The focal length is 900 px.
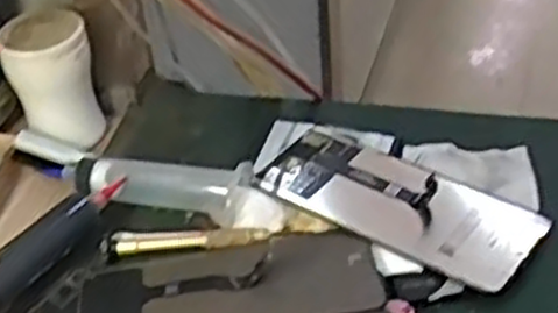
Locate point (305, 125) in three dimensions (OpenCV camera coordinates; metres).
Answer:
(0.017, -0.020, 0.578)

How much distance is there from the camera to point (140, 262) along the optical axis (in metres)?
0.50

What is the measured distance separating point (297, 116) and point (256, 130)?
0.03m

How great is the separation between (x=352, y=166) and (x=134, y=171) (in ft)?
0.43

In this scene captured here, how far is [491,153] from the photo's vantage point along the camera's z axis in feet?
1.79

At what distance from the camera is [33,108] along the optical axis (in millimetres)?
574

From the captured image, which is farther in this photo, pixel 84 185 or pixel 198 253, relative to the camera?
pixel 84 185

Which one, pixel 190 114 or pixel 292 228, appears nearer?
pixel 292 228

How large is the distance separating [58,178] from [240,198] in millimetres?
119

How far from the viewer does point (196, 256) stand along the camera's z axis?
1.628 ft

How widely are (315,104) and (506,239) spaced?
0.18m

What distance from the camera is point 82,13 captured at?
58.0 centimetres

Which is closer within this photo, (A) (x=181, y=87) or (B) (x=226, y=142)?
(B) (x=226, y=142)

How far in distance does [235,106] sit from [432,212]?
173mm

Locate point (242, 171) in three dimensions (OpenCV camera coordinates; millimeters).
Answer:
(-21, 9, 528)

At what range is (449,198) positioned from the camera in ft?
1.67

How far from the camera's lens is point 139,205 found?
54.3cm

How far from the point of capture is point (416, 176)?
1.734ft

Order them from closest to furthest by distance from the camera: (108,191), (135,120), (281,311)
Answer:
1. (281,311)
2. (108,191)
3. (135,120)

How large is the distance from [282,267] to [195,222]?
0.08 m

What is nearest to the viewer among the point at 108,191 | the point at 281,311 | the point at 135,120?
the point at 281,311

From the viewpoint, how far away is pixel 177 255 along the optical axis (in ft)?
1.64

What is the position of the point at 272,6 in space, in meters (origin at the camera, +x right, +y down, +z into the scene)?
(-0.011, -0.225, 1.353)
